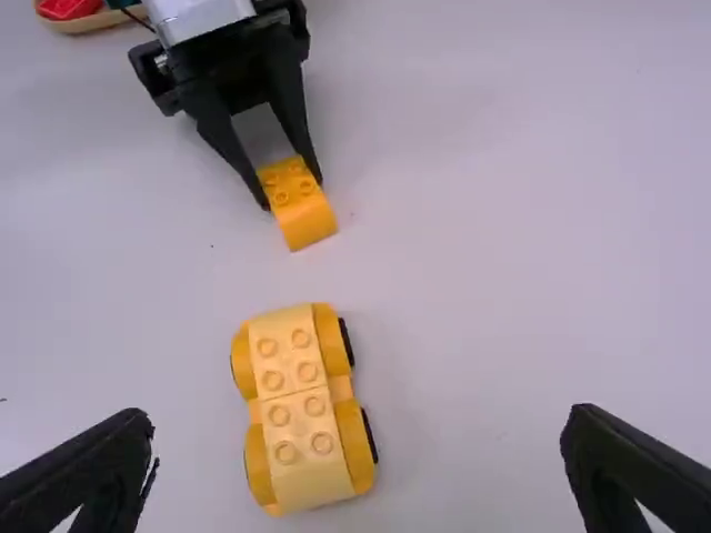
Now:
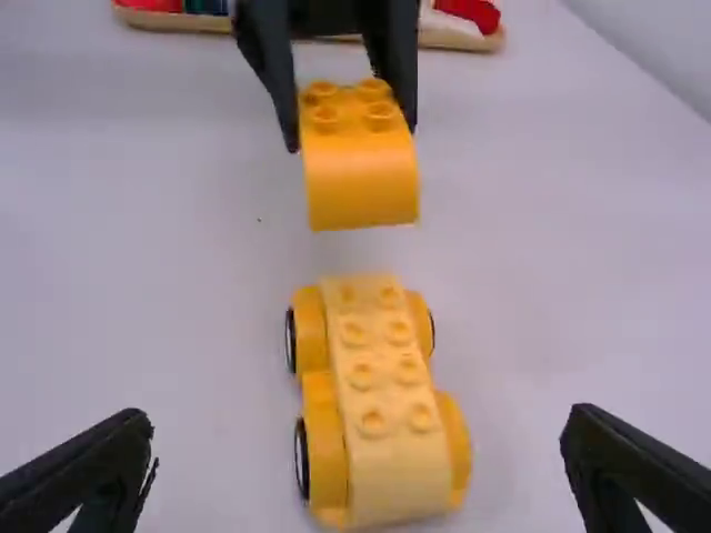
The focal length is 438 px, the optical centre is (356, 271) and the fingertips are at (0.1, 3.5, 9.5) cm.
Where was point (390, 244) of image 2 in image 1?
[319, 257]
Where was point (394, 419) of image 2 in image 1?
[301, 447]
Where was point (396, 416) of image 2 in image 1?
[303, 445]
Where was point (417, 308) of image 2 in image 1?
[328, 338]
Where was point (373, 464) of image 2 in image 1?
[287, 481]
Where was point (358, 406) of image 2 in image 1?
[274, 441]
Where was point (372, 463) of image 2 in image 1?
[286, 480]
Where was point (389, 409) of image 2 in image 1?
[297, 440]
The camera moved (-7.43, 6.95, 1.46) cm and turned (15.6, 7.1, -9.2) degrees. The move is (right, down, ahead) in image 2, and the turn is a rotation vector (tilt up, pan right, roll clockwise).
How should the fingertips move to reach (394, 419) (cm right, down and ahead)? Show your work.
Same point in image 1: (301, 447)
Lens distortion: small
Without the rotation = (301, 447) rotated by (-15.6, -7.1, 9.2) degrees = (186, 596)
Parallax in x = 186 - 394 = -208 px
Pixels from centre = 186 - 356 = -170 px
Depth = (focal length * move right - pixels from centre * move ahead) / parallax = (438 * (-7.43) - (-170) * 1.46) / (-208) = (-3254.34 - (-248.2)) / (-208) = -3006.14 / (-208) = 14.5 cm
Right of the camera = (x - centre x) * depth / focal length = (394 - 356) * 14.5 / 438 = 1.3 cm
Down from the camera = (y - centre y) * depth / focal length = (419 - 271) * 14.5 / 438 = 4.9 cm
From the fingertips = (right, down, depth) - fingertips = (1.3, 4.9, 14.5) - (0.1, 3.5, 9.5) = (1.2, 1.4, 5.0) cm
Between the fingers? no
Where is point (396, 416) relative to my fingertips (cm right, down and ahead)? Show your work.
Same point in image 1: (303, 445)
Lens distortion: small
Without the rotation = (303, 445) rotated by (-15.6, -7.1, 9.2) degrees = (189, 593)
Parallax in x = 189 - 396 = -207 px
Pixels from centre = 189 - 356 = -167 px
Depth = (focal length * move right - pixels from centre * move ahead) / parallax = (438 * (-7.43) - (-167) * 1.46) / (-207) = (-3254.34 - (-243.82)) / (-207) = -3010.52 / (-207) = 14.5 cm
Right of the camera = (x - centre x) * depth / focal length = (396 - 356) * 14.5 / 438 = 1.3 cm
Down from the camera = (y - centre y) * depth / focal length = (416 - 271) * 14.5 / 438 = 4.8 cm
From the fingertips = (right, down, depth) - fingertips = (1.3, 4.8, 14.5) - (0.1, 3.5, 9.5) = (1.2, 1.3, 5.0) cm
Between the fingers? no
